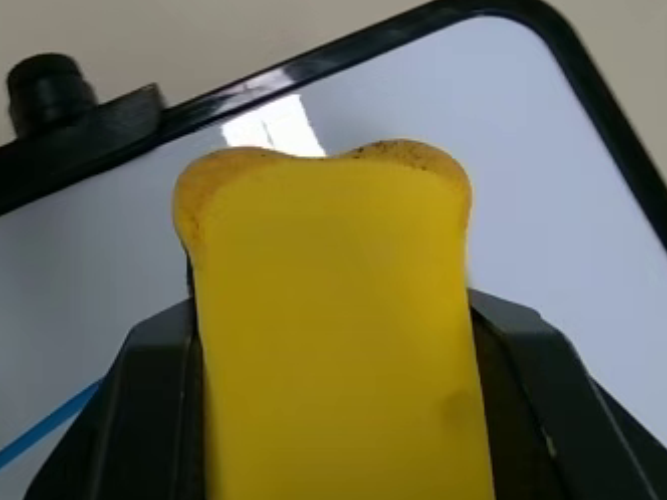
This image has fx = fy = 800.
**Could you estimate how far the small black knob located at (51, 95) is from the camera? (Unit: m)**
~0.126 meters

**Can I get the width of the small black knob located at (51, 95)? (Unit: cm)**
~1.3 centimeters

